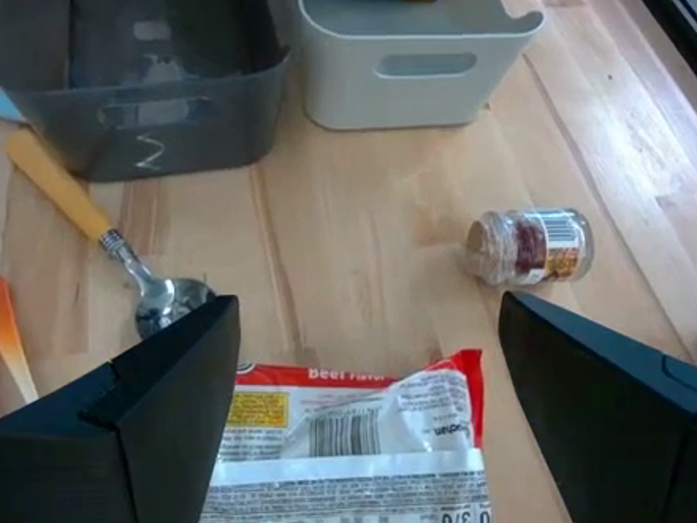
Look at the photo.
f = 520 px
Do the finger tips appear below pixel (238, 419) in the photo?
no
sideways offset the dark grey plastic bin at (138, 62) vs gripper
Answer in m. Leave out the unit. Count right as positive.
-0.141
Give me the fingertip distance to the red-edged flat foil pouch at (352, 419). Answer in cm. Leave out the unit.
12.2
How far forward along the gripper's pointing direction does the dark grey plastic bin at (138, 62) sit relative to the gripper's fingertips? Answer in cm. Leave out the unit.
26.6
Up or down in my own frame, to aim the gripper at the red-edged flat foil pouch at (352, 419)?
down
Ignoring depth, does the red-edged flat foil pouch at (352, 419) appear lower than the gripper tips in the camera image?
yes
